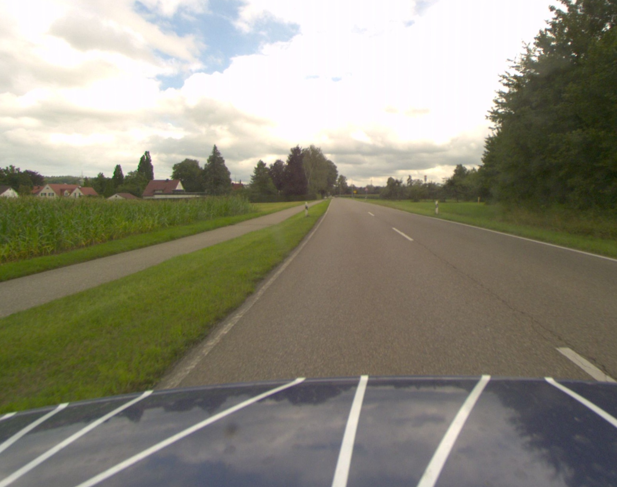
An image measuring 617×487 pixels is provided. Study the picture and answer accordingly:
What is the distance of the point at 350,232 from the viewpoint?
14.9 m

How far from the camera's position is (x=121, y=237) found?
15.5 m

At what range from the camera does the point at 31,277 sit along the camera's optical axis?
383 inches

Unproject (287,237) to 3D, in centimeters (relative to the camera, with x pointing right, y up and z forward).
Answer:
(-64, 29, 1375)

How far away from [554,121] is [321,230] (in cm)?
1114

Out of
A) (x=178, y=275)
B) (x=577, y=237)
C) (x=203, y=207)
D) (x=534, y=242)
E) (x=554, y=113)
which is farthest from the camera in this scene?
(x=203, y=207)

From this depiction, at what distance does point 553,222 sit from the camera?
1390 centimetres

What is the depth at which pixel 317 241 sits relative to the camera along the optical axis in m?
12.7

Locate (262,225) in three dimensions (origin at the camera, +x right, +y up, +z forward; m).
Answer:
(-2.57, 1.19, 22.61)

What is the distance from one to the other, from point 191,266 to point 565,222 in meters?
14.4

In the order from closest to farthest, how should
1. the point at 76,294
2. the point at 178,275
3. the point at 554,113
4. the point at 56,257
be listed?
the point at 76,294, the point at 178,275, the point at 56,257, the point at 554,113

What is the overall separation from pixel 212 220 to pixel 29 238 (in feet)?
44.7

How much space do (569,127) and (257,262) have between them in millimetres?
13748

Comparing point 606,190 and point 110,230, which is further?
point 110,230

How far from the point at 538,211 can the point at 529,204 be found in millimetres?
1821

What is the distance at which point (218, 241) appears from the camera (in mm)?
15573

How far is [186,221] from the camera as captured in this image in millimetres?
21069

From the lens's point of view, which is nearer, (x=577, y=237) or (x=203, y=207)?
(x=577, y=237)

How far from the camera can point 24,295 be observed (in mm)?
8256

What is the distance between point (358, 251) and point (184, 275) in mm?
4368

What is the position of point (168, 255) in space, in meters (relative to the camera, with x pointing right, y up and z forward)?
(-4.30, -0.30, 12.49)

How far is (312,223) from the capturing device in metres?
18.4

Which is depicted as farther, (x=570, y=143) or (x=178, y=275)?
(x=570, y=143)
